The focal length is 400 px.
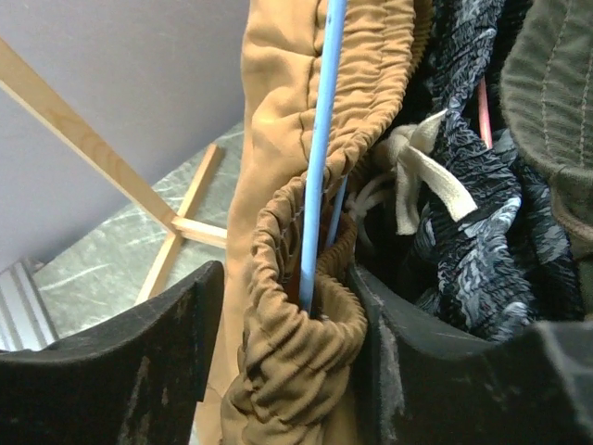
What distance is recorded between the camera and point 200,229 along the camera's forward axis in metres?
0.512

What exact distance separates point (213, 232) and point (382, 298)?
0.426m

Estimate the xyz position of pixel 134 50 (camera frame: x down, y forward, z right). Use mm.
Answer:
(-205, 477, -193)

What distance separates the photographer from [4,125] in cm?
44.5

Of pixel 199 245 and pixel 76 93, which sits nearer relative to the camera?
pixel 76 93

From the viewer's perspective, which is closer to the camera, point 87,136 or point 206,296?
point 206,296

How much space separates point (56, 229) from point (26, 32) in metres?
0.288

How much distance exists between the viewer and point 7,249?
0.564 m

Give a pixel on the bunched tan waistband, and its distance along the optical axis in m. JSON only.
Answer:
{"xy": [297, 352], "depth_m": 0.096}

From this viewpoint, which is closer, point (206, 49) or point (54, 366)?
point (54, 366)

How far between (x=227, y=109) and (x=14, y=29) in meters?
0.293

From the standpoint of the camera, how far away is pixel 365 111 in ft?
0.457

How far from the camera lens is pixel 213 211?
571 millimetres

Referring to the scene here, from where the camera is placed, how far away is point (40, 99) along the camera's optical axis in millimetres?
315

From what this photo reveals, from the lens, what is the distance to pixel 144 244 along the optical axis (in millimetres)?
569

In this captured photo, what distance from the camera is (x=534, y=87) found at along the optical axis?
151 millimetres

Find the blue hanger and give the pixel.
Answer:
(316, 158)

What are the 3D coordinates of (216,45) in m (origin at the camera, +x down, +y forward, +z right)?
(-0.237, 0.539, -0.108)

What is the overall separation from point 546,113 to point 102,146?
36.7 centimetres
